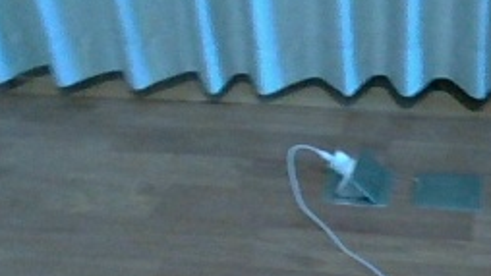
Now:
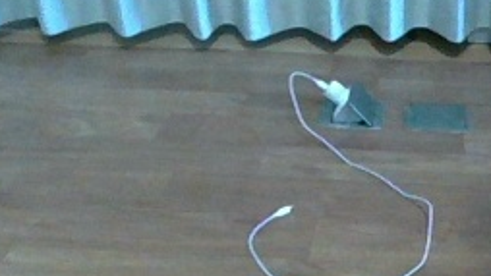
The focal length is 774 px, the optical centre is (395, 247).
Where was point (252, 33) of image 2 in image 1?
[264, 86]
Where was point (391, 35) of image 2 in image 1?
[408, 90]
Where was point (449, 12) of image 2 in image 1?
[469, 67]
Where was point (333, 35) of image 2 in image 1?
[348, 89]
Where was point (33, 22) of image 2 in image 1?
[48, 71]
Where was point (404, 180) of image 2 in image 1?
[402, 275]
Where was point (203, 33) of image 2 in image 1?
[215, 87]
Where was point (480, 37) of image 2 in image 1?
out of view
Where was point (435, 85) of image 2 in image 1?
[451, 149]
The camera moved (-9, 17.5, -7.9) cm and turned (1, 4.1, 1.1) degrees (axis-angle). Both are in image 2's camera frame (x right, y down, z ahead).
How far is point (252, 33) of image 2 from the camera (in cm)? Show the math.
Match in image 1: (264, 86)
Lens distortion: small
With the camera's turn undone = (264, 86) rotated by (-1, -4.1, -1.1) degrees = (204, 101)
Shift in y = 101 − 33 = 68 px
Pixels from centre = 101 − 247 = -146 px
Depth = (focal length × move down − pixels from centre × move ahead) / shift = (774 × 17.5 − (-146) × (-7.9)) / 68 = (13545 − 1153.4) / 68 = 12391.6 / 68 = 182.2 cm
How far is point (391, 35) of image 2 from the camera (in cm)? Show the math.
Match in image 1: (408, 90)
Lens distortion: small
With the camera's turn undone = (408, 90) rotated by (-1, -4.1, -1.1) degrees = (350, 104)
Shift in y = 104 − 35 = 69 px
Pixels from centre = 104 − 247 = -143 px
Depth = (focal length × move down − pixels from centre × move ahead) / shift = (774 × 17.5 − (-143) × (-7.9)) / 69 = (13545 − 1129.7) / 69 = 12415.3 / 69 = 179.9 cm
